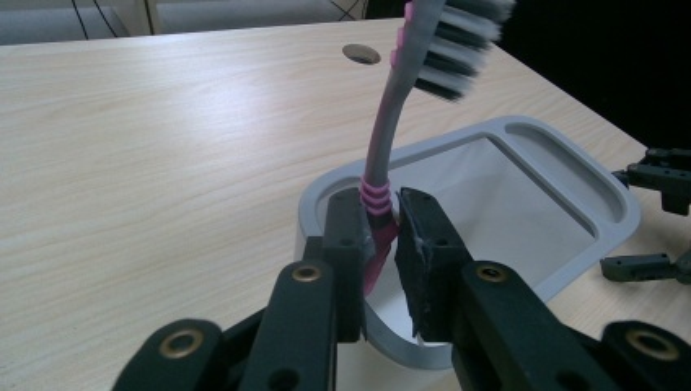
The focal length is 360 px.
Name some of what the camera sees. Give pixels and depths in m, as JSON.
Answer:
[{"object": "white two-part container", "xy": [561, 196], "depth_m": 0.152}]

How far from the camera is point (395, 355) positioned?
0.077 m

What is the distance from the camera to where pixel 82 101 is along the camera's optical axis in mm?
286

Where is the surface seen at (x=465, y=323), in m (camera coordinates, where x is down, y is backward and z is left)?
(0.026, -0.072, -0.024)

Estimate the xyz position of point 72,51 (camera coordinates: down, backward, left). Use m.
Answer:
(-0.134, -0.324, 0.252)

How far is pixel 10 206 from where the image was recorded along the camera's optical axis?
0.217 meters

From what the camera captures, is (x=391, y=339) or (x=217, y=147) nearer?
(x=391, y=339)

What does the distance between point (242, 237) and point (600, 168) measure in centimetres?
20.6

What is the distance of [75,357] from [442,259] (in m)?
0.193

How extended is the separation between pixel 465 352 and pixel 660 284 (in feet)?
1.026

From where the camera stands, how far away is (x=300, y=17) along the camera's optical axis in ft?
5.962

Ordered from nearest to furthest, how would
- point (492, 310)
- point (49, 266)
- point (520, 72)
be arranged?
point (492, 310), point (49, 266), point (520, 72)

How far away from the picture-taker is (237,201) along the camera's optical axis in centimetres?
25.2

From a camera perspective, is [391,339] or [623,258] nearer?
[391,339]

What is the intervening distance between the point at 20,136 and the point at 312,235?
0.281 metres

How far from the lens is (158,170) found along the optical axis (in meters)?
0.256

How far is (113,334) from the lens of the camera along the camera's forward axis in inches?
7.17

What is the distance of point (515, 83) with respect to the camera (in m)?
0.463
